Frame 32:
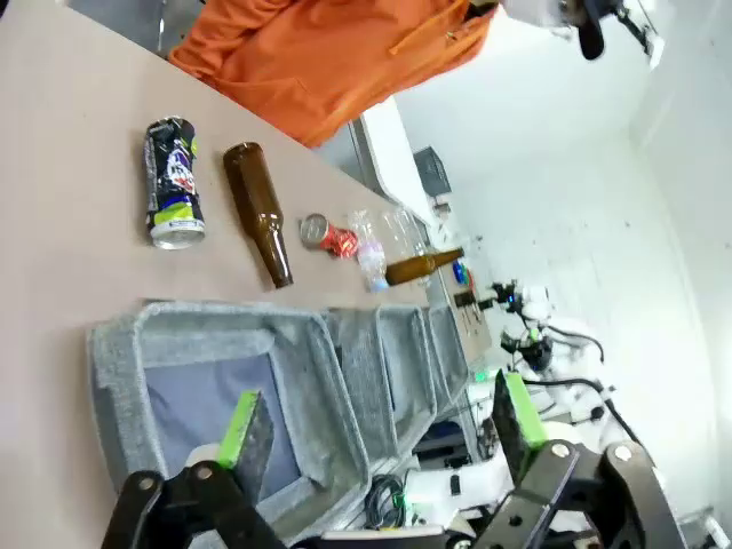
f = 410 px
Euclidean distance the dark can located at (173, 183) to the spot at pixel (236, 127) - 25.1 cm
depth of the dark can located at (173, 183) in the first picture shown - 36.5 cm
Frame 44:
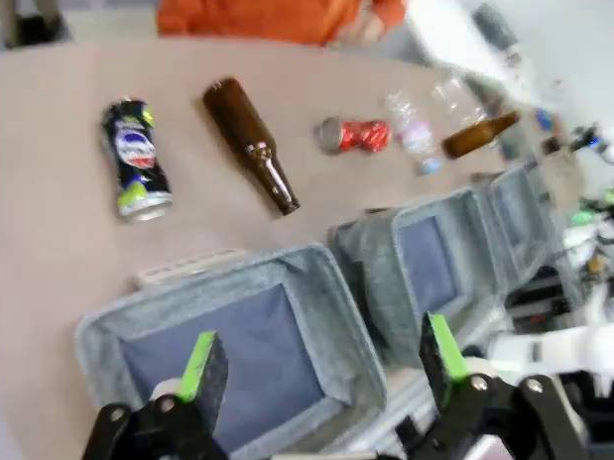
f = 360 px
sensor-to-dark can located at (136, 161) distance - 33.9 cm
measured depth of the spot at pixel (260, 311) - 41.5 cm
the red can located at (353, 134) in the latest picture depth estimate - 53.4 cm
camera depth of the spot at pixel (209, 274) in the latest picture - 32.2 cm
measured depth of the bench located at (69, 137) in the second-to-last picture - 30.1 cm
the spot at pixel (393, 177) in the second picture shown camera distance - 62.6 cm
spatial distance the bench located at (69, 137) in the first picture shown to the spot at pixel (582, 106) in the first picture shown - 338.4 cm
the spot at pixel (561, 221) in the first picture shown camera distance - 321.8 cm
